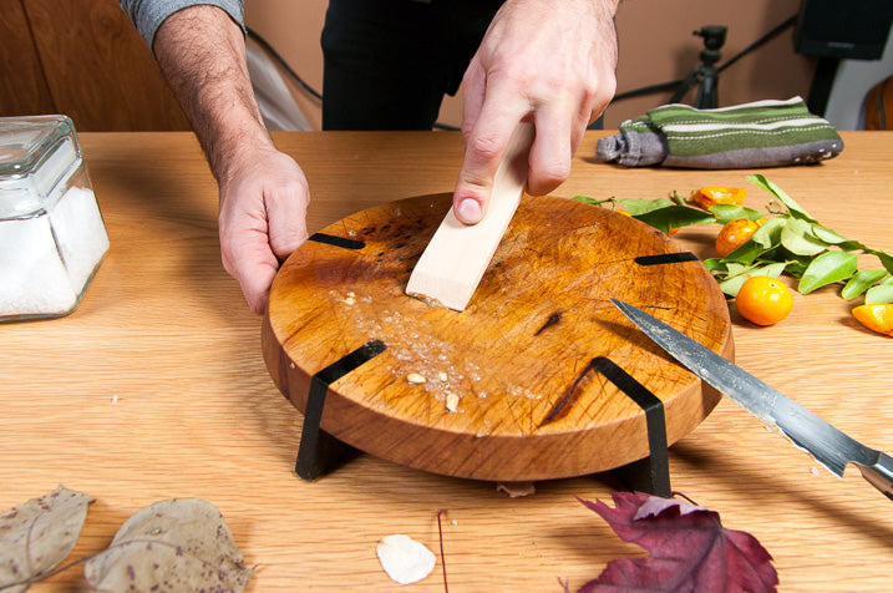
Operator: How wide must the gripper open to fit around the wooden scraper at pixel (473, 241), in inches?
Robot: About 1.5 inches
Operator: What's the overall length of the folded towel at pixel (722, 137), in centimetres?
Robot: About 25.4 centimetres
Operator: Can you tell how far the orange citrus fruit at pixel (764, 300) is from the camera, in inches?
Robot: About 23.6 inches
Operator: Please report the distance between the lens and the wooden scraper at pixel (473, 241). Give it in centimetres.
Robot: About 54.8 centimetres
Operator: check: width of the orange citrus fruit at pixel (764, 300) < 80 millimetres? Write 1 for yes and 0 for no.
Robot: 1
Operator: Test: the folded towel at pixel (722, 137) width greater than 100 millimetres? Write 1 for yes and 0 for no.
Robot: 0
